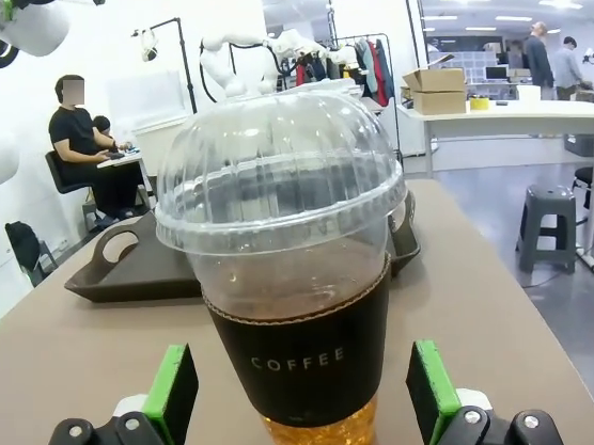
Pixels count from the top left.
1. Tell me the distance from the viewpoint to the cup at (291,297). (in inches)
The estimated depth of the cup at (291,297) from the camera is 4.7 in.
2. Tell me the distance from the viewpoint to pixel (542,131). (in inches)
The estimated depth of pixel (542,131) from the camera is 55.9 in.
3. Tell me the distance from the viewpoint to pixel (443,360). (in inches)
The estimated depth of pixel (443,360) from the camera is 9.3 in.
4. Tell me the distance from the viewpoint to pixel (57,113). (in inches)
The estimated depth of pixel (57,113) from the camera is 97.2 in.
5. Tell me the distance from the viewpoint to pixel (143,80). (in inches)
The estimated depth of pixel (143,80) from the camera is 82.7 in.
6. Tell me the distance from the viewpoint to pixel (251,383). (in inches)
The estimated depth of pixel (251,383) from the camera is 5.8 in.
